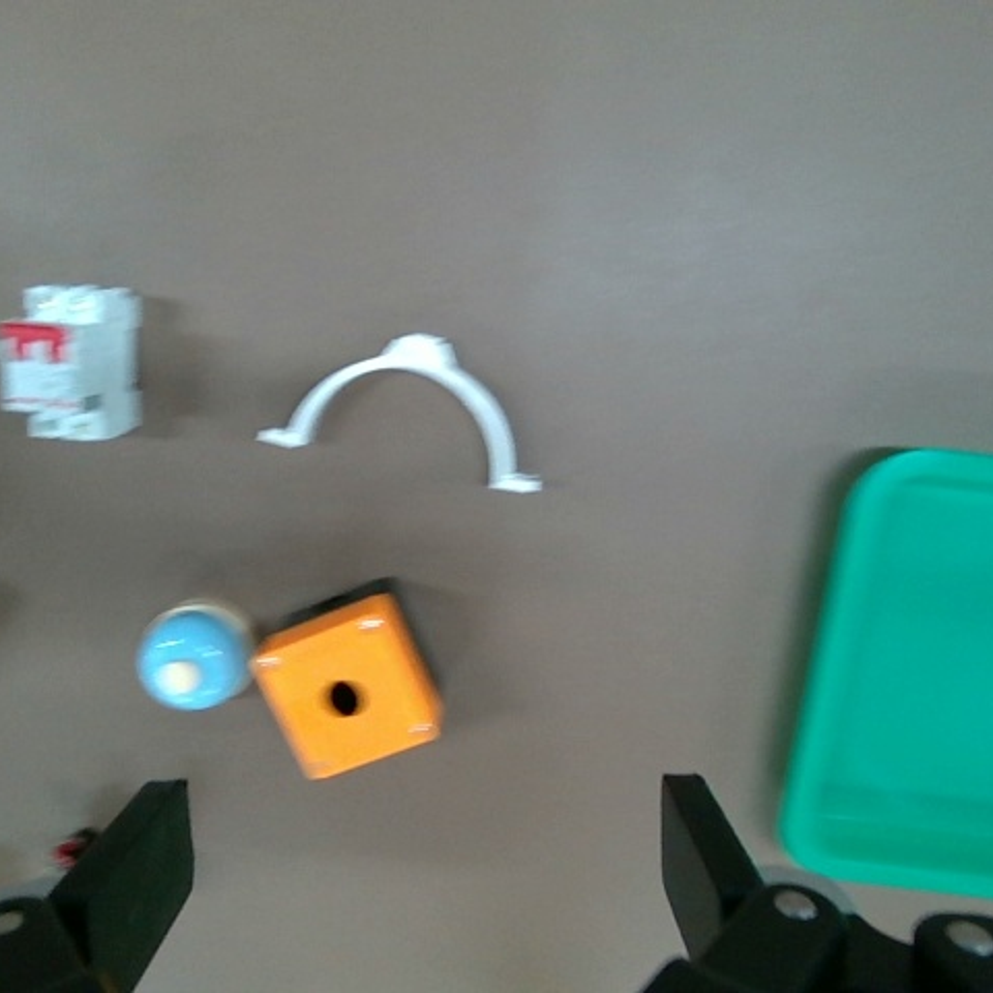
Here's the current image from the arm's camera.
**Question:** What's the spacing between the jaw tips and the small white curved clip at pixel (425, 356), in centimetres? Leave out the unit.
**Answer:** 30.2

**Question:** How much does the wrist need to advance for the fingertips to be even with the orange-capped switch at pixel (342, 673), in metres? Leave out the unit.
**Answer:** 0.254

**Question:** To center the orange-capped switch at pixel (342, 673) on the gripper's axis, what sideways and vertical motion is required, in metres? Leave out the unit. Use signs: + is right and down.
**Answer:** -0.059, 0.062

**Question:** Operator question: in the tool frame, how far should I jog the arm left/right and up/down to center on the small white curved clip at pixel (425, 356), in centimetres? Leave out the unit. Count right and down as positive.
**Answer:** -1.5, -10.5

